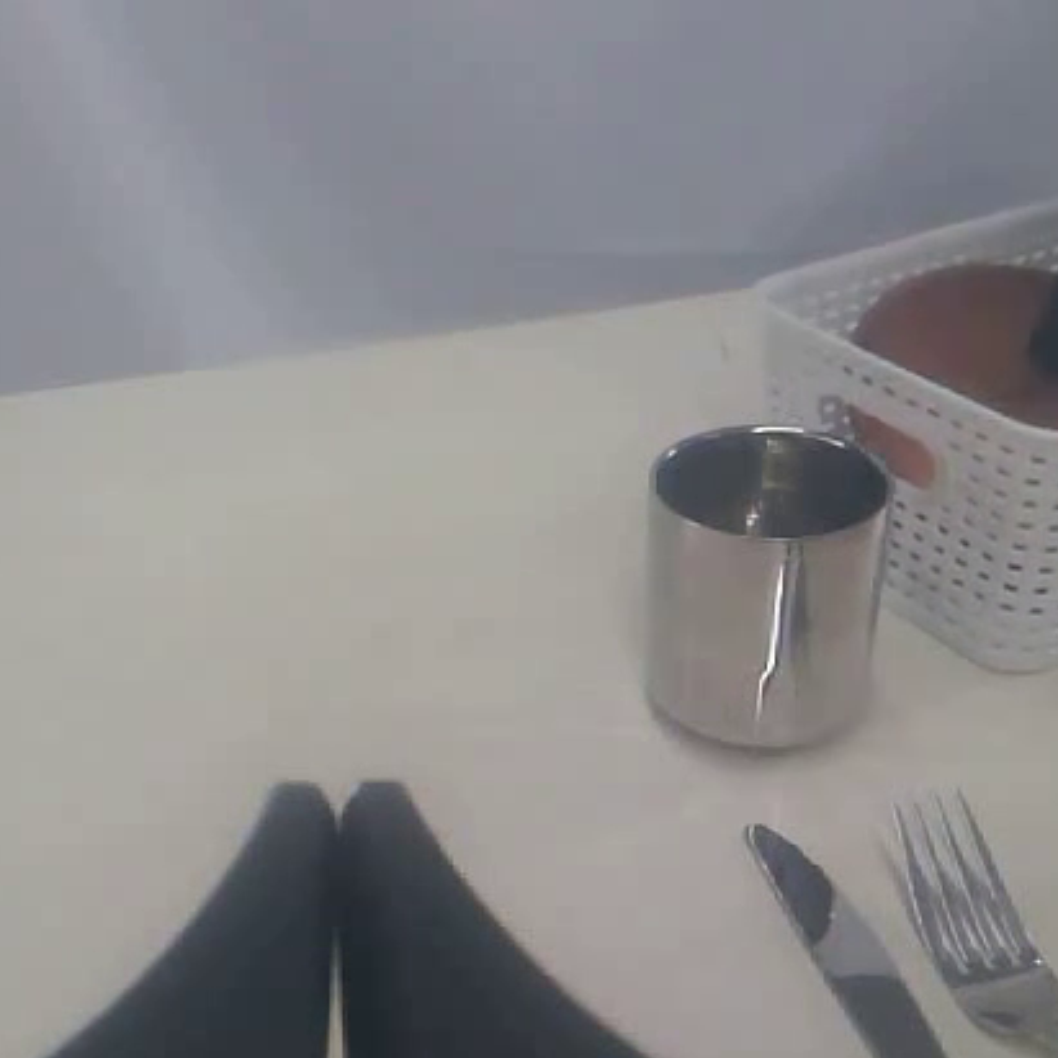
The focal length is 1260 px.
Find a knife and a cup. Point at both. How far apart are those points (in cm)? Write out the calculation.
Knife: pixel (845, 946), depth ~ 31.2 cm
Cup: pixel (765, 516), depth ~ 38.2 cm
Difference across the image ~ 10.7 cm
Depth difference = 38.2 - 31.2 = 7.0 cm
Distance = sqrt(difference across the image**2 + depth difference**2) = sqrt(10.7**2 + 7.0**2) = 12.8 cm
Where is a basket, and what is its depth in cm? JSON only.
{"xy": [1033, 534], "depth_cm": 36.4}
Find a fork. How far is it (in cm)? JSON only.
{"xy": [958, 902], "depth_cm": 32.0}
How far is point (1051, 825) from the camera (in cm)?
34.2
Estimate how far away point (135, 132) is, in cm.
84.8
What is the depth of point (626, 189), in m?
0.952
